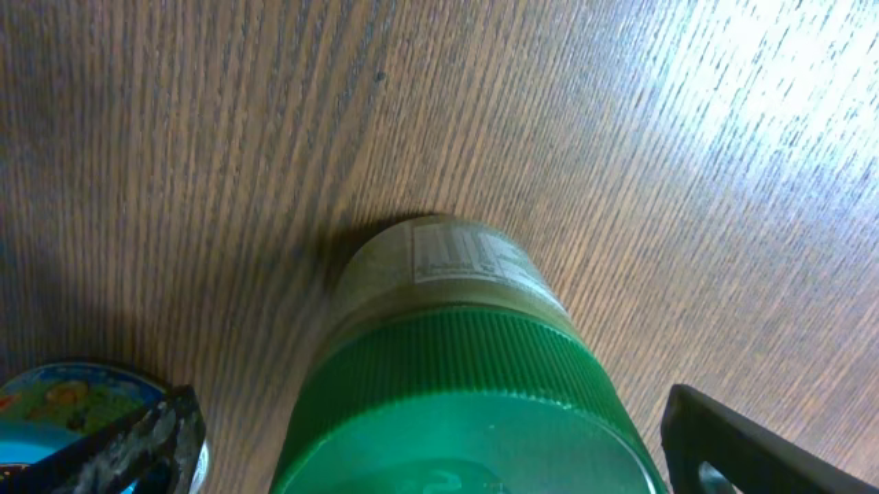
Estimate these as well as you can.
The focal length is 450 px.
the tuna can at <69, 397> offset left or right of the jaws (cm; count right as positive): -11.2
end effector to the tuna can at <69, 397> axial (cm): 3.0
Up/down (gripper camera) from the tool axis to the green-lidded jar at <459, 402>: up
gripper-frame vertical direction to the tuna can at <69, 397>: down
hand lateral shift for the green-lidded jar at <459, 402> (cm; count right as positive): +0.4
